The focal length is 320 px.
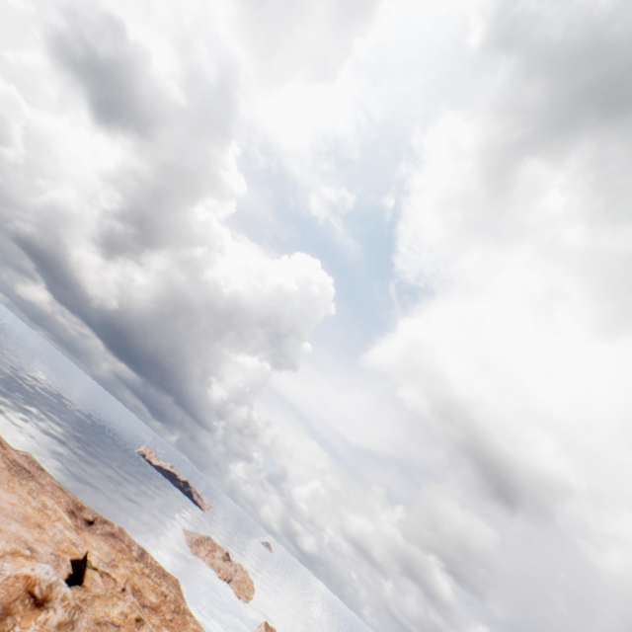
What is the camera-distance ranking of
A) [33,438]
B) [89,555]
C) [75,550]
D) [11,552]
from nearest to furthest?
[11,552], [75,550], [89,555], [33,438]

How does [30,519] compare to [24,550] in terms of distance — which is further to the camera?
[30,519]

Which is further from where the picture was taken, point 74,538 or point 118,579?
point 118,579

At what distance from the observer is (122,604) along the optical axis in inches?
912

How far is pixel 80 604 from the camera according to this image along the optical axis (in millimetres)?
19859

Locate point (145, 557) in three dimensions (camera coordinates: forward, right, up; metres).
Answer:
(42.25, -22.78, -32.28)

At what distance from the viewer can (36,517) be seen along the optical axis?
2591 centimetres

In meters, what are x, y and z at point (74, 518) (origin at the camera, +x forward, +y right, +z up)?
(34.84, -26.62, -22.38)

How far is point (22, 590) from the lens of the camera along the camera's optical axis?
17812 millimetres

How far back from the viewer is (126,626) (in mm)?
21578

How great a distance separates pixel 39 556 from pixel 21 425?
7099 cm

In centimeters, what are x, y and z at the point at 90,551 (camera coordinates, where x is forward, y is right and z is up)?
(3366, -2403, -2508)

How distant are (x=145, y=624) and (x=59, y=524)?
40.2 ft

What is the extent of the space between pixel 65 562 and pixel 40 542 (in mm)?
2612

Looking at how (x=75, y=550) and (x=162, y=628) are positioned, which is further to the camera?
(x=162, y=628)

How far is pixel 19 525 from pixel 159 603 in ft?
77.4

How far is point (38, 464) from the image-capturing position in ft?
115

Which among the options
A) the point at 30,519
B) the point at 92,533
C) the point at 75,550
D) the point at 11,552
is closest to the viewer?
the point at 11,552

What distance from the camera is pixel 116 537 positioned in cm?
3953

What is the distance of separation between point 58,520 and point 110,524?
1439 centimetres

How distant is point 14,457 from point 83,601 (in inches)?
643

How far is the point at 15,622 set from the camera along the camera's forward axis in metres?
16.6

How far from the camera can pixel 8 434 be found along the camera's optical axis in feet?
212
